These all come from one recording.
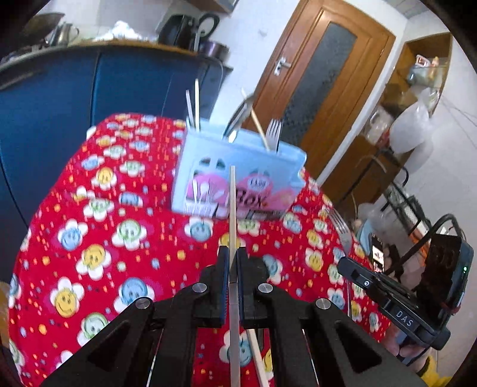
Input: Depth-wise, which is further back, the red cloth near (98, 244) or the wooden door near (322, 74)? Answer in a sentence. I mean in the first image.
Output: The wooden door is more distant.
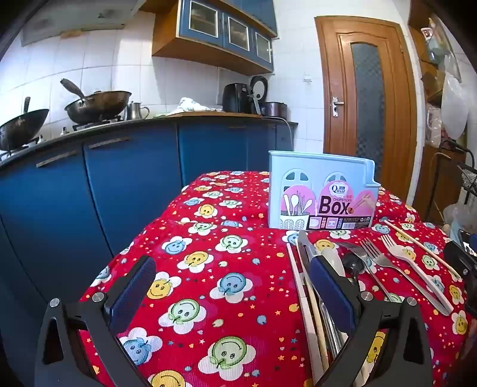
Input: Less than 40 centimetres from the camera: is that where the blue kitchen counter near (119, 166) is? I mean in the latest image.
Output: no
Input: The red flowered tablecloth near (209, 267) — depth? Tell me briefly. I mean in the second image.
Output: Approximately 19.1 centimetres.
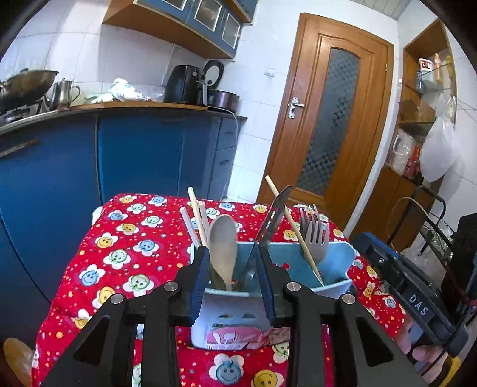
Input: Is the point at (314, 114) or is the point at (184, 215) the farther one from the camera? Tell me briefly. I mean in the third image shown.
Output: The point at (314, 114), by depth.
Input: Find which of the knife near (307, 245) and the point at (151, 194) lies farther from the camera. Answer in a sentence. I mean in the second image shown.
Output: The point at (151, 194) is further.
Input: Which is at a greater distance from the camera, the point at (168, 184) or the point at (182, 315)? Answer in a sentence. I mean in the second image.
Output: My answer is the point at (168, 184).
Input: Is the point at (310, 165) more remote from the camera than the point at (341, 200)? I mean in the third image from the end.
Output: yes
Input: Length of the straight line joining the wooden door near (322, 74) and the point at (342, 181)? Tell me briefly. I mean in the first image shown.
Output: Best guess: 88.6 centimetres.
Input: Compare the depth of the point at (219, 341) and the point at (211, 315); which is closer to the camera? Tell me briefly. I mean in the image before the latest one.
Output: Looks like the point at (219, 341).
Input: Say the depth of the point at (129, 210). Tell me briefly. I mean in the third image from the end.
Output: Around 20.3 centimetres.
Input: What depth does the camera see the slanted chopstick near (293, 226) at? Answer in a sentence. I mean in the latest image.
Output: It's about 18.0 centimetres away.
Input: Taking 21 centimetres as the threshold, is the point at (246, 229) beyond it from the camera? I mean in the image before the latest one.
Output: yes
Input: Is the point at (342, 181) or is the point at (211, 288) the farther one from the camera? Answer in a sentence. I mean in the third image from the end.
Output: The point at (342, 181) sits farther back.
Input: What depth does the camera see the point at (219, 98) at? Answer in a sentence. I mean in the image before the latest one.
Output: I'd estimate 140.3 centimetres.
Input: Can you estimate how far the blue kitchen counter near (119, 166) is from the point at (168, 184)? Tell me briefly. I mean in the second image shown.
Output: Estimated: 22.7 centimetres.
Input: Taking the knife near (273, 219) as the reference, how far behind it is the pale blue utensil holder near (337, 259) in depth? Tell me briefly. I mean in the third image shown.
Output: Around 4.4 centimetres deeper.
